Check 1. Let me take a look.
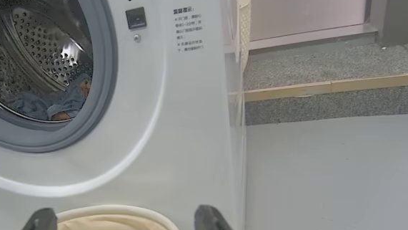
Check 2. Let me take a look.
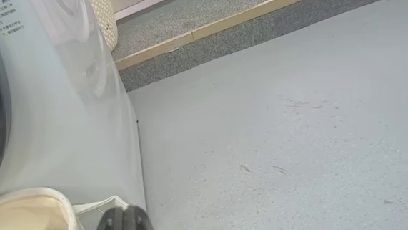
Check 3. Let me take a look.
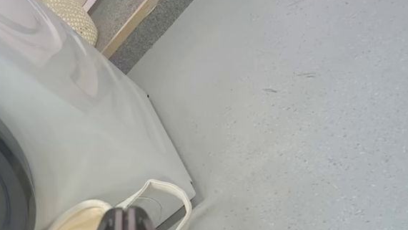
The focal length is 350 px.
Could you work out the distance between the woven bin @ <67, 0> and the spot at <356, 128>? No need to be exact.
87 cm
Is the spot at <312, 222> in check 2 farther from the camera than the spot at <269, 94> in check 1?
Nope
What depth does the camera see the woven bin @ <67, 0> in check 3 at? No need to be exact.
107 cm
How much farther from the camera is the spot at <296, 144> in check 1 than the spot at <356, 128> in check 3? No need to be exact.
47 cm
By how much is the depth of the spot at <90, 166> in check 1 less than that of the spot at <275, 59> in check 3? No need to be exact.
26 cm
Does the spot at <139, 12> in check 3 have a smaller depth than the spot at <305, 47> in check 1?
Yep
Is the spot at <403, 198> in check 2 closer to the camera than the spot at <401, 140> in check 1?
Yep
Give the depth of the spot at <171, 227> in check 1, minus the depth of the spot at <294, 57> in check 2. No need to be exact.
-62 cm
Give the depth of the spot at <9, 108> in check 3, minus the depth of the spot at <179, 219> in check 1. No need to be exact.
-11 cm
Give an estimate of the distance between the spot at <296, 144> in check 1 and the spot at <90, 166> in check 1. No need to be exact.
68 cm
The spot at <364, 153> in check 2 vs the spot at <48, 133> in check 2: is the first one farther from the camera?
Yep
